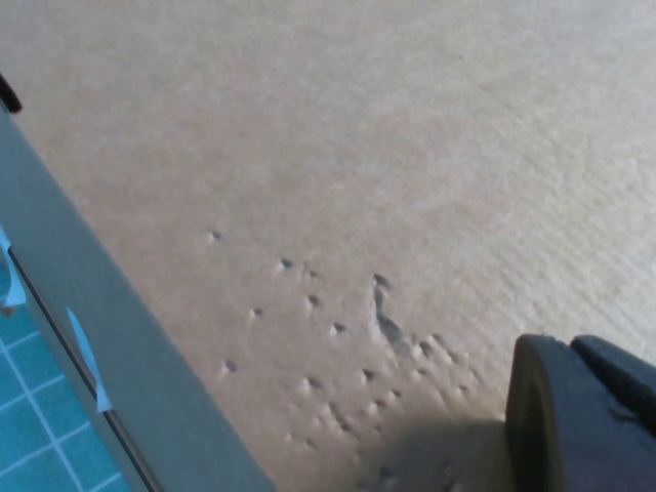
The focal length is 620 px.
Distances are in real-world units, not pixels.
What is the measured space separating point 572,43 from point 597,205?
2.48 inches

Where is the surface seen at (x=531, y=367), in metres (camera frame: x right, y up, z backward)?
(0.035, -0.019, -0.105)

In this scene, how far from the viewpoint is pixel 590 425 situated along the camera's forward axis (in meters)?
0.09

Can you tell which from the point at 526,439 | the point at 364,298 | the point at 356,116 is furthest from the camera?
the point at 356,116

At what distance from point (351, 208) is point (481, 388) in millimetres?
48

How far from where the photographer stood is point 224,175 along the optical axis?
14.2cm

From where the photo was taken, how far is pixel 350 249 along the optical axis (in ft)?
0.44

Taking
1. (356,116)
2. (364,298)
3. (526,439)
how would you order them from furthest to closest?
(356,116), (364,298), (526,439)

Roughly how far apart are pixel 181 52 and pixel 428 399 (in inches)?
4.27

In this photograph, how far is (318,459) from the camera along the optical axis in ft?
0.36

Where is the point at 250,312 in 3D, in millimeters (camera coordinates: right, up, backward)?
(-14, -12, -124)

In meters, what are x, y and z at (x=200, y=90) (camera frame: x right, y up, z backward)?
(-0.030, 0.041, -0.156)

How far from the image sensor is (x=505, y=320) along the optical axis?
0.428 feet

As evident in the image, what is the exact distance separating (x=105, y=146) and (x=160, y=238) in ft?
0.10

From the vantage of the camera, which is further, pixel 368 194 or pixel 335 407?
pixel 368 194

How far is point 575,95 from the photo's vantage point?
0.17 metres

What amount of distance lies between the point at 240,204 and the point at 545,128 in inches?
3.34

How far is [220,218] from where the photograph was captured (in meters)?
0.14

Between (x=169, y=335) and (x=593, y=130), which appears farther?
(x=593, y=130)

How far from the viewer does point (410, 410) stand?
11.7cm

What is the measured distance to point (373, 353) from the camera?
0.401 ft

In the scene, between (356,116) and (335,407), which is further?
(356,116)

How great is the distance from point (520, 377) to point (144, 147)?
0.10 meters
